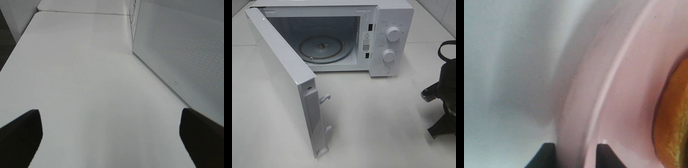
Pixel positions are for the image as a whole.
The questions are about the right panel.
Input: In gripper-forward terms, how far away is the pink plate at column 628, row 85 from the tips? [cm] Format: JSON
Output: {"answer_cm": 3.7}
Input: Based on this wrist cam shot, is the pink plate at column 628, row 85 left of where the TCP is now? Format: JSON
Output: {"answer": false}
